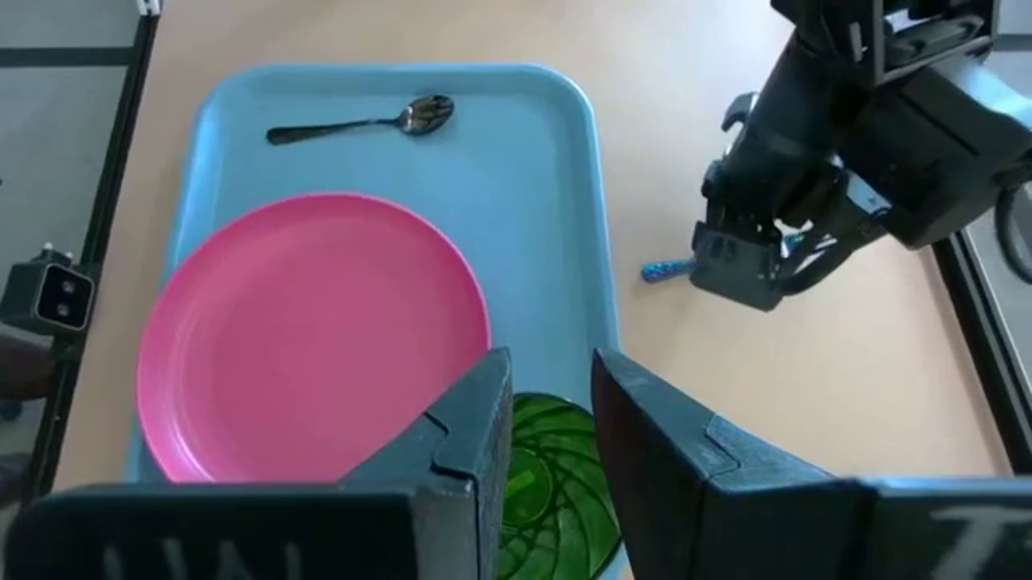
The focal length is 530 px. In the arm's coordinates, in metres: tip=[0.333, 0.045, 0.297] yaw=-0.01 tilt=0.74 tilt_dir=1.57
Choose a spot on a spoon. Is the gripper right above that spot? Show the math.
Spoon: at (428, 111)
Where the gripper would land: (528, 465)
Gap right in the image: about -0.090 m
Gap up in the image: about 0.307 m
Image right, in the arm's axes = (cos(yaw), sin(yaw)) = (cos(-0.01), sin(-0.01)) = (1.000, -0.010)
Image up, in the arm's axes = (-sin(yaw), cos(yaw)) = (0.010, 1.000)
Move = gap right * image right + gap up * image up = -0.090 * (1.000, -0.010) + 0.307 * (0.010, 1.000) = (-0.087, 0.308) m
Goal = tip + move = (0.333, 0.045) + (-0.087, 0.308) = (0.246, 0.353) m
Length of the move = sqrt((-0.087)^2 + 0.308^2) = 0.320 m
Lined up (within 0.02 m)? 0.320 >= 0.02, so no
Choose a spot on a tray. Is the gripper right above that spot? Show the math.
Tray: at (500, 176)
Where the gripper would land: (528, 465)
Gap right in the image: about -0.023 m
Gap up in the image: about 0.247 m
Image right, in the arm's axes = (cos(yaw), sin(yaw)) = (cos(-0.01), sin(-0.01)) = (1.000, -0.010)
Image up, in the arm's axes = (-sin(yaw), cos(yaw)) = (0.010, 1.000)
Move = gap right * image right + gap up * image up = -0.023 * (1.000, -0.010) + 0.247 * (0.010, 1.000) = (-0.021, 0.247) m
Goal = tip + move = (0.333, 0.045) + (-0.021, 0.247) = (0.312, 0.292) m
Length of the move = sqrt((-0.021)^2 + 0.247^2) = 0.248 m
Lined up (within 0.02 m)? 0.248 >= 0.02, so no
